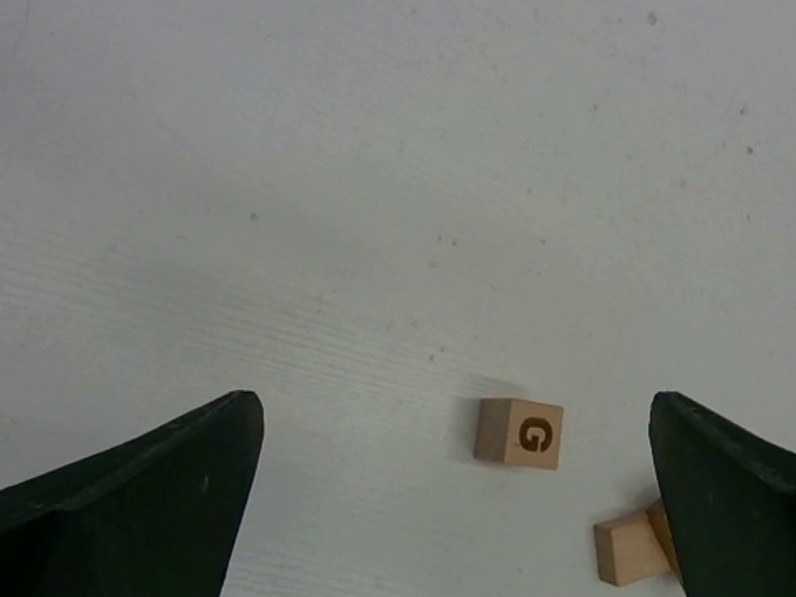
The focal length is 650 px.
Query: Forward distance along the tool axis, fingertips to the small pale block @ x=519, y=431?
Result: 8.2 cm.
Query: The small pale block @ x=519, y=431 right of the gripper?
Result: Yep.
